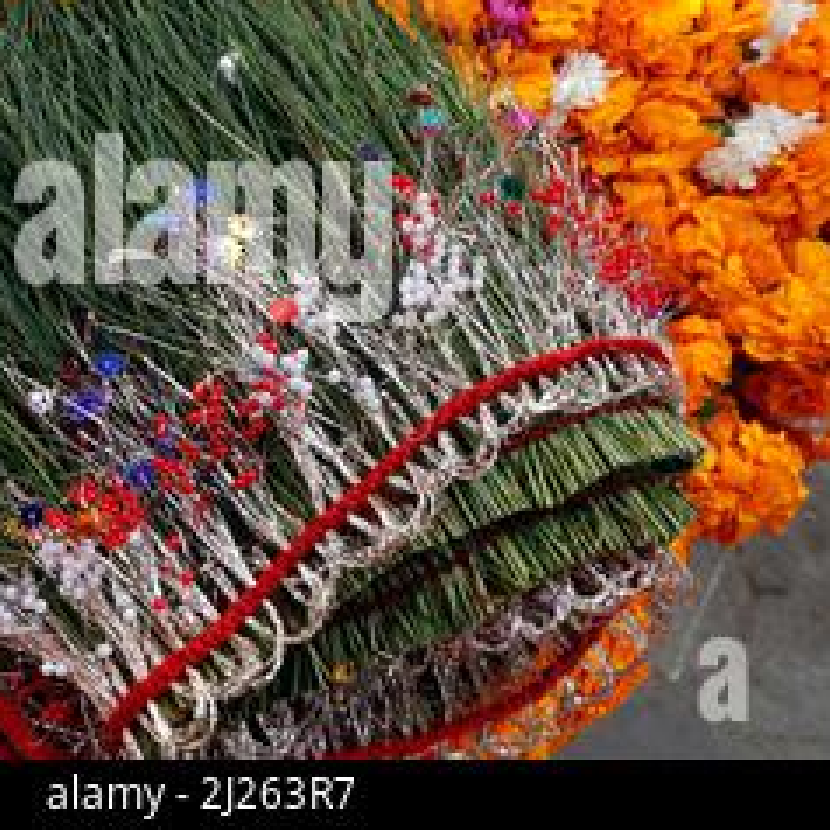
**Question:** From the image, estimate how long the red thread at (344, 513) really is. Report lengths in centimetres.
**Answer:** 25.8 cm

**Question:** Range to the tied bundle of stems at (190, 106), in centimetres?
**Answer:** 105.8 cm

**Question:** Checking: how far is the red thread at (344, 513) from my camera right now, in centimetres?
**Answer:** 96.9 cm

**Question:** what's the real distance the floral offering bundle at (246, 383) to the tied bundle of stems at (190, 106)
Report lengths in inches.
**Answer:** 5.4 in

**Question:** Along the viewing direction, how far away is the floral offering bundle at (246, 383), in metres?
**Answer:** 0.991 m

